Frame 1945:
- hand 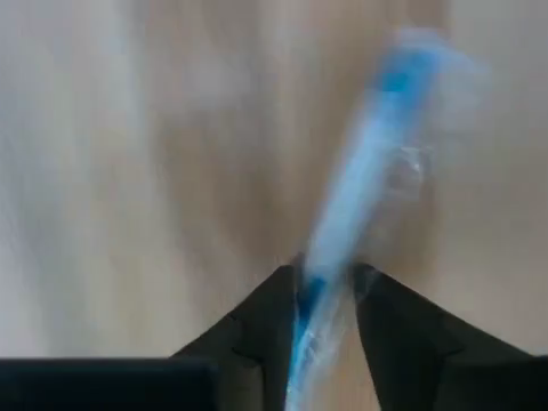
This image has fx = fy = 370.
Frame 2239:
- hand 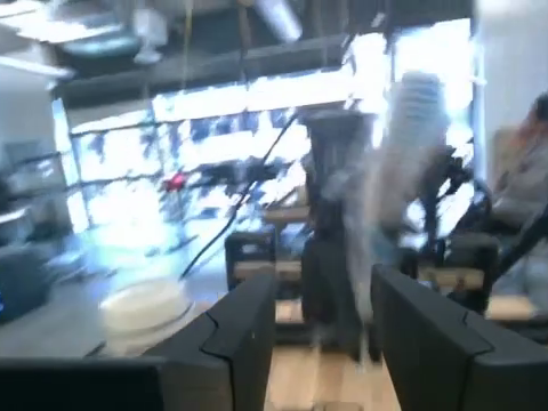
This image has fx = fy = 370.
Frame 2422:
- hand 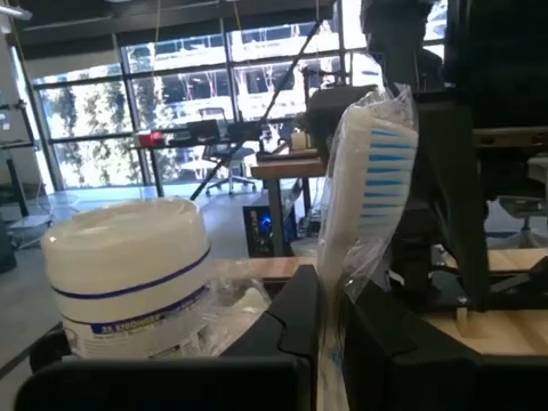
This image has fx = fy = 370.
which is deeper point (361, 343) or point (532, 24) point (532, 24)
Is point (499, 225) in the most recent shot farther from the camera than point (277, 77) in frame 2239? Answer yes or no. no
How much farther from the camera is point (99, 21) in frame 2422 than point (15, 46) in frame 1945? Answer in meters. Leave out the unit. 4.311
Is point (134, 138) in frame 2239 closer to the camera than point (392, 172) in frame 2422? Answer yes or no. no
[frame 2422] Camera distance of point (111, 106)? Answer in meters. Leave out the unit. 4.601
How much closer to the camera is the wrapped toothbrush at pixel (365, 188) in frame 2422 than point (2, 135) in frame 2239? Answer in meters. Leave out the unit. 4.003
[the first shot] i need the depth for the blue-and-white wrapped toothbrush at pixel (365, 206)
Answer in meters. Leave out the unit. 0.095
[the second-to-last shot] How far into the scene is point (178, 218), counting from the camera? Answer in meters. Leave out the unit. 4.698
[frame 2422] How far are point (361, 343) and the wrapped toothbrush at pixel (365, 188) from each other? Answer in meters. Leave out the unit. 0.033
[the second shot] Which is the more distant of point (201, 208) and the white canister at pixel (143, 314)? point (201, 208)
